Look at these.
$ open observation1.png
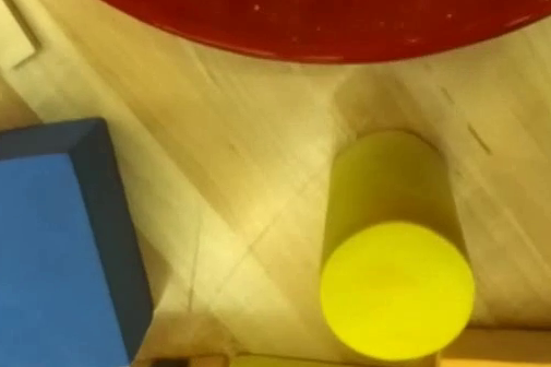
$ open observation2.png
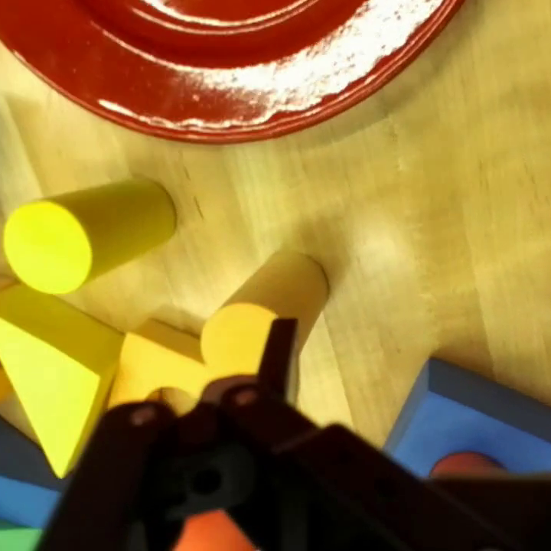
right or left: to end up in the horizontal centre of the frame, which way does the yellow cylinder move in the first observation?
left
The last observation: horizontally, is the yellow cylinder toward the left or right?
left
